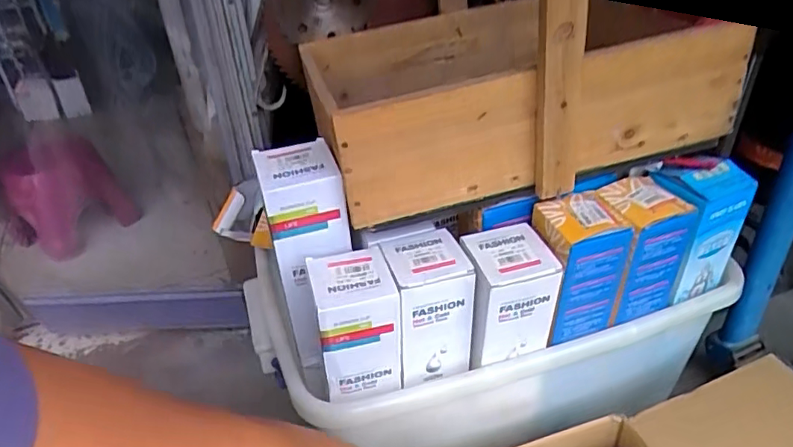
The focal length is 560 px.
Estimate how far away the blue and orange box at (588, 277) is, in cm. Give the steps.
Endpoints: (580, 192), (580, 337)
Actual size ≈ 15.7 cm
Apparent size = 337 − 192 = 145 px
Depth = focal length × actual size ÷ apparent size = 560 × 15.7 ÷ 145 = 60.6 cm
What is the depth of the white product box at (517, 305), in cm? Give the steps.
Endpoints: (511, 225), (511, 358)
Actual size ≈ 14.0 cm
Apparent size = 358 − 225 = 133 px
Depth = focal length × actual size ÷ apparent size = 560 × 14.0 ÷ 133 = 58.9 cm
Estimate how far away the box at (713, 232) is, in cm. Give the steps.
Endpoints: (679, 168), (679, 303)
Actual size ≈ 15.8 cm
Apparent size = 303 − 168 = 135 px
Depth = focal length × actual size ÷ apparent size = 560 × 15.8 ÷ 135 = 65.5 cm
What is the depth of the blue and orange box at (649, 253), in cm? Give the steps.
Endpoints: (636, 176), (636, 318)
Actual size ≈ 15.8 cm
Apparent size = 318 − 176 = 142 px
Depth = focal length × actual size ÷ apparent size = 560 × 15.8 ÷ 142 = 62.3 cm
